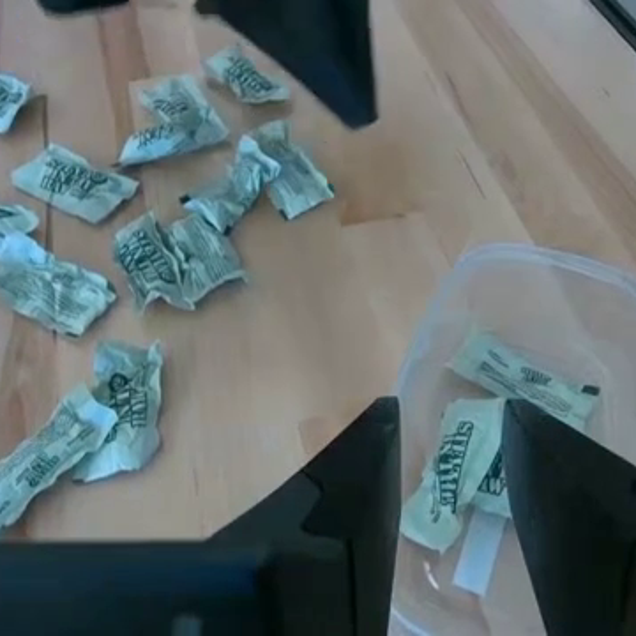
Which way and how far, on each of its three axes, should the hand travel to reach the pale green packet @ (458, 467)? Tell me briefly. Estimate: 0.3 in to the right, 2.3 in down and 2.9 in forward.
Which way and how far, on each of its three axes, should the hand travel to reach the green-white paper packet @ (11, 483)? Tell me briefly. Estimate: 5.8 in to the left, 2.6 in down and 2.8 in forward.
